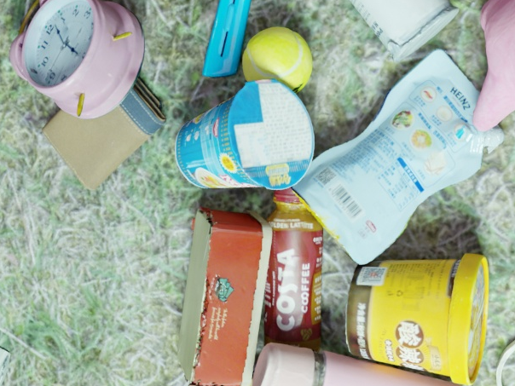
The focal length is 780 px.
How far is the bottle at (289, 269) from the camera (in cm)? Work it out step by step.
Endpoints: (290, 188), (286, 344)
Actual size ≈ 15.4 cm
Size in pixels = √((290 - 286)² + (344 - 188)²) = 156 px
Distance = focal length × actual size / size in pixels = 780 × 15.4 / 156 = 77.0 cm
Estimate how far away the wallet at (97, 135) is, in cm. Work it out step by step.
Endpoints: (63, 160), (151, 89)
Actual size ≈ 11.6 cm
Size in pixels = √((151 - 63)² + (160 - 89)²) = 113 px
Distance = focal length × actual size / size in pixels = 780 × 11.6 / 113 = 80.1 cm
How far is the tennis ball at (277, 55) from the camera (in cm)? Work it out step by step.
Endpoints: (242, 59), (312, 59)
Actual size ≈ 6.6 cm
Size in pixels = 312 - 242 = 70 px
Distance = focal length × actual size / size in pixels = 780 × 6.6 / 70 = 73.5 cm
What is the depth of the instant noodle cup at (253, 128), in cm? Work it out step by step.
Endpoints: (175, 140), (314, 140)
Actual size ≈ 12.9 cm
Size in pixels = 314 - 175 = 139 px
Distance = focal length × actual size / size in pixels = 780 × 12.9 / 139 = 72.4 cm
